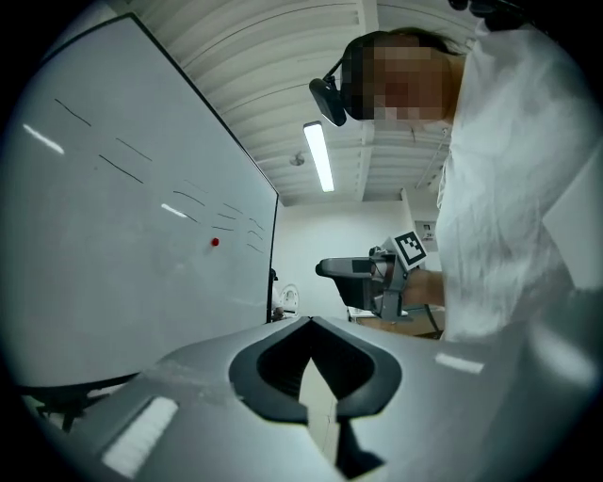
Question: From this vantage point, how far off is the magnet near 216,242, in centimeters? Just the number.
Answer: 51.3

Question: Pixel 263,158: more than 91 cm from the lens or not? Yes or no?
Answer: yes

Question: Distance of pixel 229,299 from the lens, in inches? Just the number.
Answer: 21.9

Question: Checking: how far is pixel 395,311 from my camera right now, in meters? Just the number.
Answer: 0.191

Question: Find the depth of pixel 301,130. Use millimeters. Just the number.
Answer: 1572

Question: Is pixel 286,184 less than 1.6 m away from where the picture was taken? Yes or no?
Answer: no

